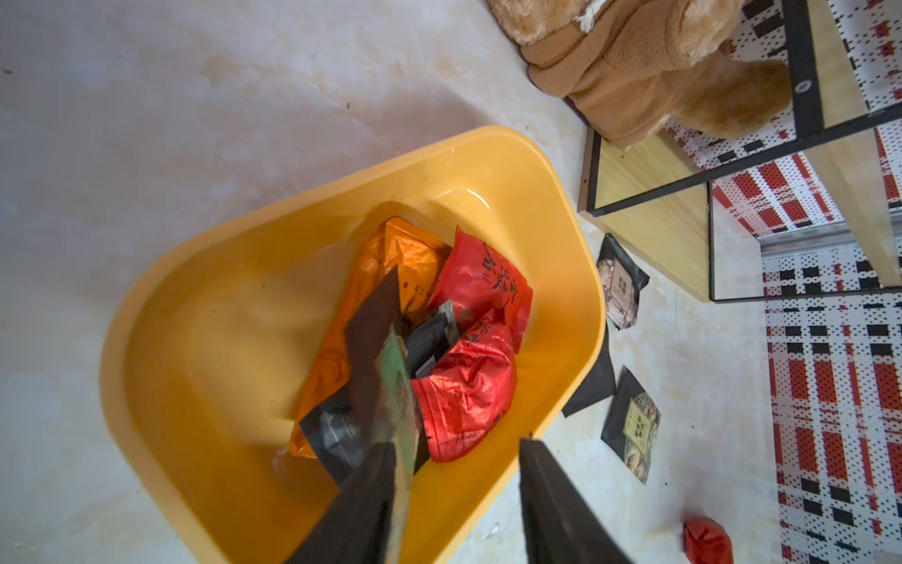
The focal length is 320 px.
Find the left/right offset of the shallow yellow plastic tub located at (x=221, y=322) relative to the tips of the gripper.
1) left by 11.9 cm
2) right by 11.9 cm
1
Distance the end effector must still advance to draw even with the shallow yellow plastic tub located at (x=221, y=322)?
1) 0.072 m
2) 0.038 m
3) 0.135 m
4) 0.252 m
1
